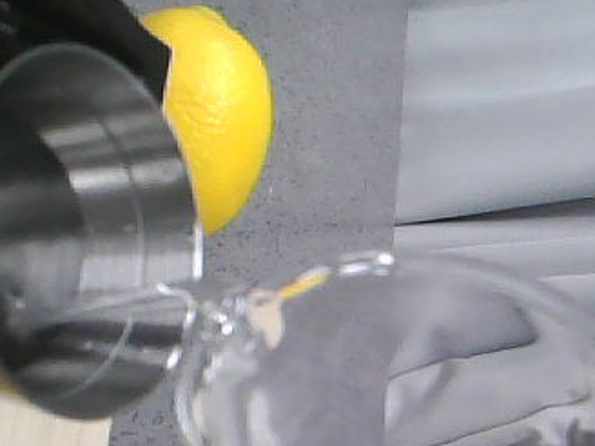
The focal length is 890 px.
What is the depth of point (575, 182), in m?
0.650
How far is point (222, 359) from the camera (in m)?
0.103
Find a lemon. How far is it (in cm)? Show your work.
Position in the image: (216, 98)
Edges: (194, 7), (243, 203)
Size in the image = √((243 − 194)² + (203 − 7)²) = 202 px
Physical size ≈ 6.9 cm
Distance = focal length × physical size / size in the image = 890 × 6.9 / 202 = 30.4 cm
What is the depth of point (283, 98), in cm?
51.5
